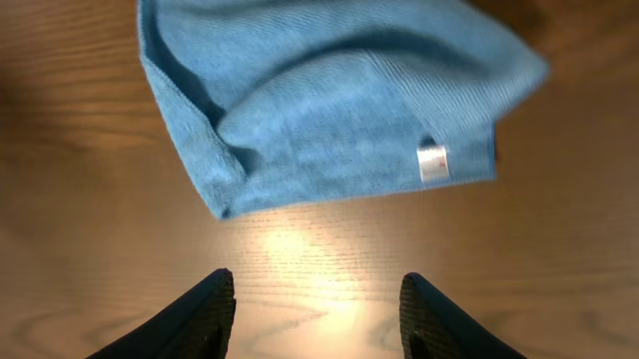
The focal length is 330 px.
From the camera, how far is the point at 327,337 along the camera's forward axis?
31.6 centimetres

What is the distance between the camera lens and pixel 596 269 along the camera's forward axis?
249 millimetres

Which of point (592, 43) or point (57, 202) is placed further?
point (57, 202)

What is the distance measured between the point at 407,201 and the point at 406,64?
108 millimetres

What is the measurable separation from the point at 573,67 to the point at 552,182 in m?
0.081

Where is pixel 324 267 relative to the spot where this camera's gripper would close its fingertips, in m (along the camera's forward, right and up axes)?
(0.201, 0.008, -0.047)

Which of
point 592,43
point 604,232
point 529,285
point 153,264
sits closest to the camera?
point 592,43

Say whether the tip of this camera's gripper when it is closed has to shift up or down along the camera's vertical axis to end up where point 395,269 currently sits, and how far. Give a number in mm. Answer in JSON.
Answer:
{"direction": "down", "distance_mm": 45}

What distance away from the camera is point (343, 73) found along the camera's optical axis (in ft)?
0.719

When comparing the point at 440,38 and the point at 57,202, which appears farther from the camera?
the point at 57,202

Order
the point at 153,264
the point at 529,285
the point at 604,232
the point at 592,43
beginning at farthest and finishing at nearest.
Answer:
1. the point at 153,264
2. the point at 529,285
3. the point at 604,232
4. the point at 592,43

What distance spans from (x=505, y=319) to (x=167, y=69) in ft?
1.155

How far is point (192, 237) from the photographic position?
0.316 metres

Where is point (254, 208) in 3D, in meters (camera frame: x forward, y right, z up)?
(0.292, -0.056, -0.028)

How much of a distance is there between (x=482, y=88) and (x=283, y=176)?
0.530 ft

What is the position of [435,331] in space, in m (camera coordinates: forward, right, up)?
(0.069, 0.026, -0.033)

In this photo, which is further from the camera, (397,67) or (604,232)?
(604,232)

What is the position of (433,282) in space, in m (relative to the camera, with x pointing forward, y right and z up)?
(0.278, 0.101, -0.090)

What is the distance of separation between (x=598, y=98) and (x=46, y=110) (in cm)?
46.3

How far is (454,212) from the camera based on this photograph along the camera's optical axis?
10.19 inches

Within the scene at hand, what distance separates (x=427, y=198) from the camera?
260mm

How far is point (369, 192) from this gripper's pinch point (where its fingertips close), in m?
0.175

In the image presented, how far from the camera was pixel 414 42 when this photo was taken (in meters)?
0.217

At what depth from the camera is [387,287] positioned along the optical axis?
0.947 feet

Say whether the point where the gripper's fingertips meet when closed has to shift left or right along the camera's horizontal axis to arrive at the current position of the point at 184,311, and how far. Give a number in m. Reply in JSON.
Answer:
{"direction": "left", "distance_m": 0.027}

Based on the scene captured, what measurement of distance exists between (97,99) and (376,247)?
28.7cm

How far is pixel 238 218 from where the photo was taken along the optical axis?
0.299 meters
